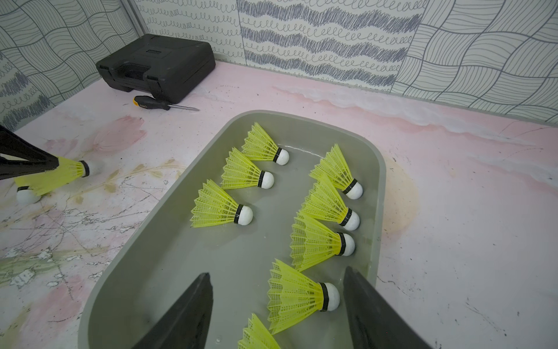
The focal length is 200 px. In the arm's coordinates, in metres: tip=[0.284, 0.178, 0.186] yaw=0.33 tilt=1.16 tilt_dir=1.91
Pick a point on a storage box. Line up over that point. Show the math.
Storage box: at (187, 187)
Spot straight below the gripper: (281, 312)
Gap right in the image ≈ -0.132 m
Gap up in the image ≈ 0.139 m
Image right, in the arm's axes = (cos(yaw), sin(yaw)) = (cos(0.33), sin(0.33)) = (0.946, 0.324)
Image up, in the arm's axes = (-sin(yaw), cos(yaw)) = (-0.324, 0.946)
Move = gap right × image right + gap up × image up = -0.132 × (0.946, 0.324) + 0.139 × (-0.324, 0.946) = (-0.170, 0.089) m
Target = tip + move = (0.284, 0.178) + (-0.170, 0.089) = (0.114, 0.267) m
Distance to move = √((-0.170)² + 0.089²) = 0.192 m
Already lined up (within 0.02 m)? 0.192 ≥ 0.02, so no
